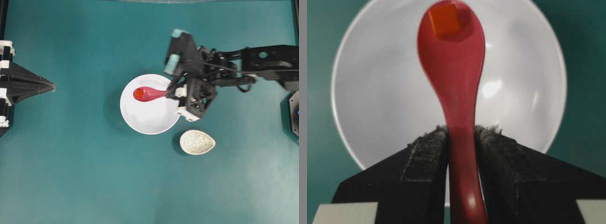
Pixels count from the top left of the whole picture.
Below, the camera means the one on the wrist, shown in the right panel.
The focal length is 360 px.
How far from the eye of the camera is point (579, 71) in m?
0.280

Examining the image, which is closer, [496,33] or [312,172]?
[496,33]

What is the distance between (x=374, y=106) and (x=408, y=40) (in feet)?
0.180

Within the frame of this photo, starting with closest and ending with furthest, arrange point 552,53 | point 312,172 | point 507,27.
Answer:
point 552,53 → point 507,27 → point 312,172

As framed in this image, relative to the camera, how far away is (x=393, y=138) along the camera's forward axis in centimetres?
26.2

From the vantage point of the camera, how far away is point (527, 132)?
237 mm

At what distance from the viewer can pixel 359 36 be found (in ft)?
0.791

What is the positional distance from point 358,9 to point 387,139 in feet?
0.396

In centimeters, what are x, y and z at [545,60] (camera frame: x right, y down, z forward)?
(5.6, -3.3, 23.0)

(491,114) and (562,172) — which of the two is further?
(491,114)

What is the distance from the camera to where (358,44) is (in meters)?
0.243

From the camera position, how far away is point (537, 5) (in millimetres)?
285

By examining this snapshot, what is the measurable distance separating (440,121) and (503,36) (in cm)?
7.8

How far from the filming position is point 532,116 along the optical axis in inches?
9.34

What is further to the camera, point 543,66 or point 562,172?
point 543,66

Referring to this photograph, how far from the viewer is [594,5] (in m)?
0.280

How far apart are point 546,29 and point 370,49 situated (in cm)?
11.9

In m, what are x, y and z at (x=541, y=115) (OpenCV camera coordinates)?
(0.053, 0.002, 0.229)

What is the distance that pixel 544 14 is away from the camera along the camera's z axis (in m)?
0.284

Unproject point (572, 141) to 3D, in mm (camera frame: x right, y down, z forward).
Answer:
(89, 22, 278)

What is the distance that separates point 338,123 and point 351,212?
168mm

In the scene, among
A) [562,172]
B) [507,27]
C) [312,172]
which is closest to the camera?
[562,172]
